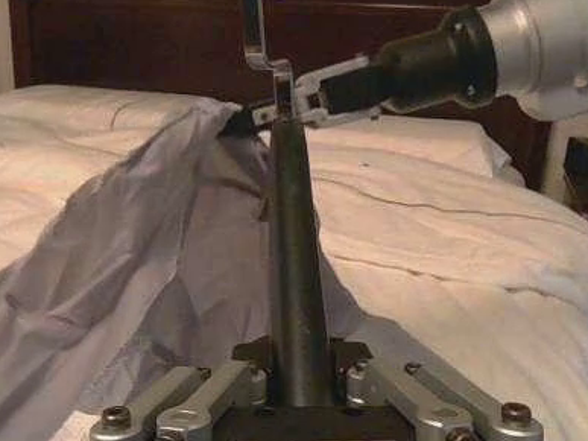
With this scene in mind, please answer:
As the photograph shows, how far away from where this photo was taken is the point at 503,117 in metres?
1.803

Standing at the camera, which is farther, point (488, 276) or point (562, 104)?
point (488, 276)

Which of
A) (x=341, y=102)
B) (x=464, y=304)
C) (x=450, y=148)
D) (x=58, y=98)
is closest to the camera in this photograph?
(x=341, y=102)

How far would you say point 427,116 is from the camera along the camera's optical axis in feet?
6.051

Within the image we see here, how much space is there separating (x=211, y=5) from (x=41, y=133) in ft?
2.727

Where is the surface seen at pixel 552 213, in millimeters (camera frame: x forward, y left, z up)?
(985, -416, 11)

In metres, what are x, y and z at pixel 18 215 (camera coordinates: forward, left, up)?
(0.939, 0.443, 0.009)

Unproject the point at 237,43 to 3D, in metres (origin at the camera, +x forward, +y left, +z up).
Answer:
(1.976, 0.188, 0.589)

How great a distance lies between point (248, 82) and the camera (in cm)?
201.5

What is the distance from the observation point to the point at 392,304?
746 millimetres

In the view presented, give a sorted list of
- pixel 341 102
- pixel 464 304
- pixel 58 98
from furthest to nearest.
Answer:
pixel 58 98
pixel 464 304
pixel 341 102

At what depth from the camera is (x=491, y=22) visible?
0.391 metres

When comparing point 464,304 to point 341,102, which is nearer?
point 341,102

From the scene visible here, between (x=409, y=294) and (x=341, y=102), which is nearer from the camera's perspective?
(x=341, y=102)

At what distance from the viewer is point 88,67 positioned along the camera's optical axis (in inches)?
86.10

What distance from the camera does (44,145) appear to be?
119.1 centimetres

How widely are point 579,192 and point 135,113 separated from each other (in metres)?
1.223

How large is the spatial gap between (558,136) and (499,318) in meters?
1.251

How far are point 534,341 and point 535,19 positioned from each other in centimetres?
39.8

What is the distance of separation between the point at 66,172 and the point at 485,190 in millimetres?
762

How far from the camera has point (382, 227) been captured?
937 millimetres

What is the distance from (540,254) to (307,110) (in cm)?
55.8

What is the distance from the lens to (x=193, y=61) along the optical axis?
2053mm
